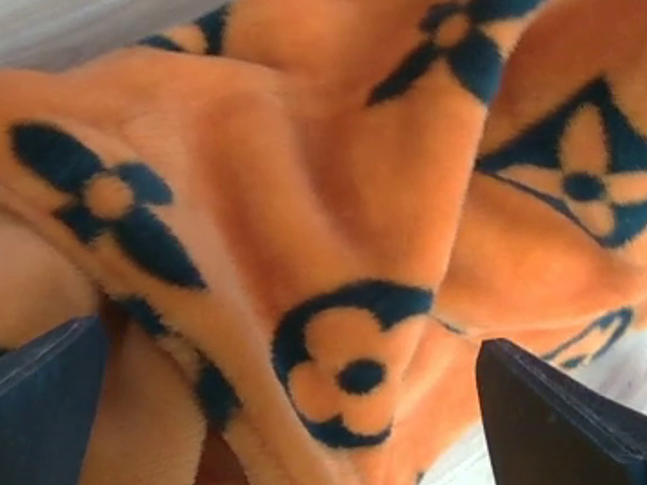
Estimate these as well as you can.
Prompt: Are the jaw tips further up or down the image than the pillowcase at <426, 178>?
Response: Down.

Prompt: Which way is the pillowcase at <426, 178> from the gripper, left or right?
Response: Right!

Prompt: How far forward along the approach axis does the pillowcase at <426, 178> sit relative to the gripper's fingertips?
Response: Approx. 60 millimetres.

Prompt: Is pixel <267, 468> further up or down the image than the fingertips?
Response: Down.

